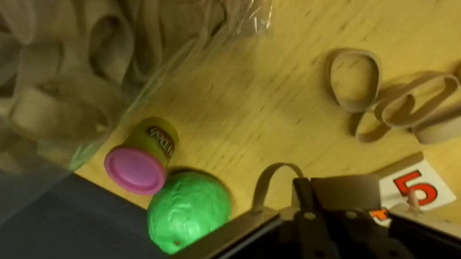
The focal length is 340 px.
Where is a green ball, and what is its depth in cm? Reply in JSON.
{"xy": [189, 206], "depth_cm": 29.5}
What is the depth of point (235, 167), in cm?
32.6
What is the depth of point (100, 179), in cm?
38.1
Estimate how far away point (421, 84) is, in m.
0.23
